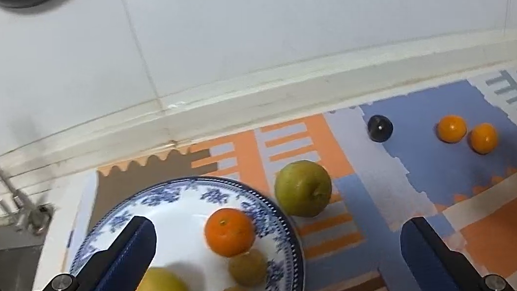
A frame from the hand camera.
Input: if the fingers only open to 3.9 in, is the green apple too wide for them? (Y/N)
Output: N.
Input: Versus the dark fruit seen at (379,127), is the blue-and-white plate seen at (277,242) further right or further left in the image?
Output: left
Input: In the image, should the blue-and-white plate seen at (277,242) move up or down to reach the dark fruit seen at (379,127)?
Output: up
